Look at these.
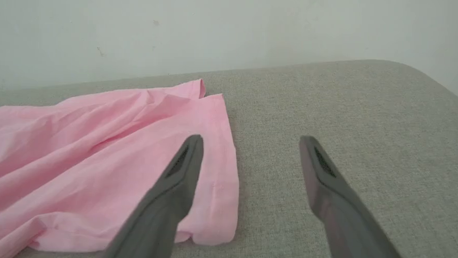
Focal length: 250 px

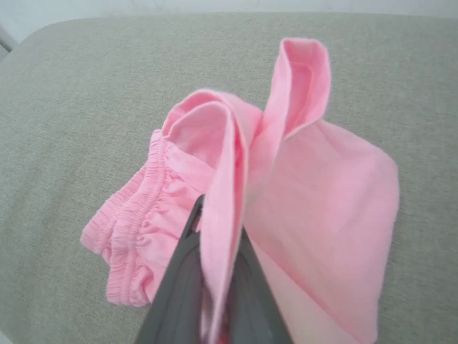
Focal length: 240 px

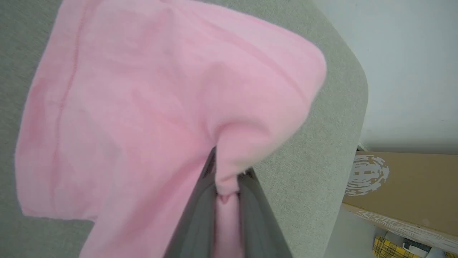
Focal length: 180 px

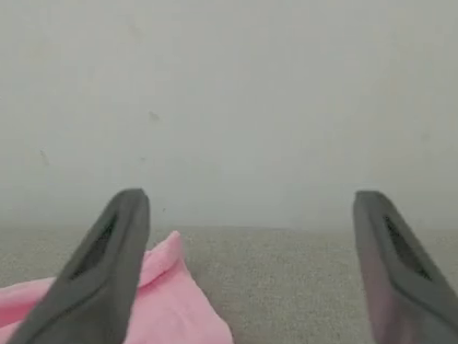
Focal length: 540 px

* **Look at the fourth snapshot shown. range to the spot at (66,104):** 0.537m.
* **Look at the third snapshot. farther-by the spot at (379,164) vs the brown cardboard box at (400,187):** 0.103m.
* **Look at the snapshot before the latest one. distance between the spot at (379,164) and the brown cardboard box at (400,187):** 0.124m.
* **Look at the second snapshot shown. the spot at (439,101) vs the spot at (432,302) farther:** The spot at (439,101).
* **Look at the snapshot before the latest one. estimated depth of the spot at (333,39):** 0.322m.
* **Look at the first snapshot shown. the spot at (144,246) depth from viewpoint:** 0.066m.
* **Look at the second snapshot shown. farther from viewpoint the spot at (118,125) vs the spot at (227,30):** The spot at (227,30).
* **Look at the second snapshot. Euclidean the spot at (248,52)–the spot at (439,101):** 0.188m.
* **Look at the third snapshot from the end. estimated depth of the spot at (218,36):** 0.315m.
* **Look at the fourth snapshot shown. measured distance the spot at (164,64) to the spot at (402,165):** 0.252m.
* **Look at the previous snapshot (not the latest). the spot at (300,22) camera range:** 0.271m.
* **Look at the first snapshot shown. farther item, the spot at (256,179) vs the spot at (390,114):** The spot at (390,114).
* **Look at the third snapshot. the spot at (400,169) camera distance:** 0.638m.
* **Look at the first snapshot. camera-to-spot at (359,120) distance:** 0.270m.
